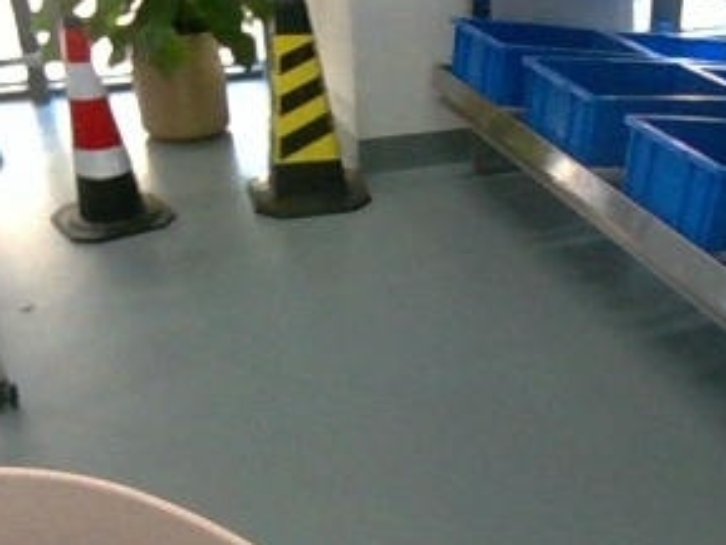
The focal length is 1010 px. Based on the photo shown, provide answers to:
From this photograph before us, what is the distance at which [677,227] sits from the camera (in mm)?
1939

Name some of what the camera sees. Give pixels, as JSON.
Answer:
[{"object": "yellow-and-black striped post", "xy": [302, 111]}]

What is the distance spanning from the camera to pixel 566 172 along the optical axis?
2343mm

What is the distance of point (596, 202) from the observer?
2206 millimetres

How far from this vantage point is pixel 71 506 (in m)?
0.313
